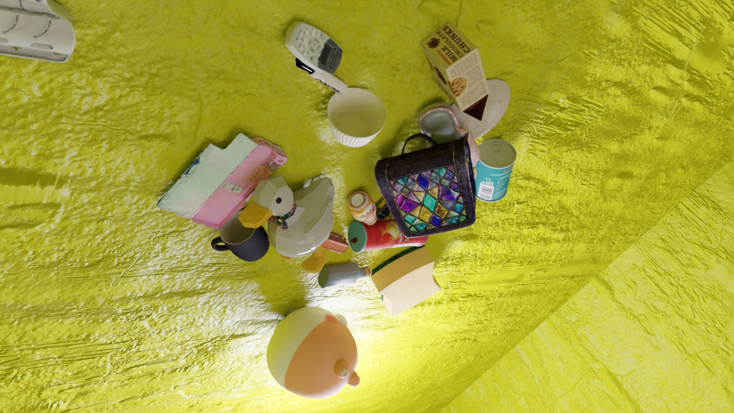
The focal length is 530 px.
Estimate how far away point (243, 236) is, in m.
1.11
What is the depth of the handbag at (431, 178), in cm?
118.7
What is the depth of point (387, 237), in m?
1.37
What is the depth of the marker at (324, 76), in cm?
95.1
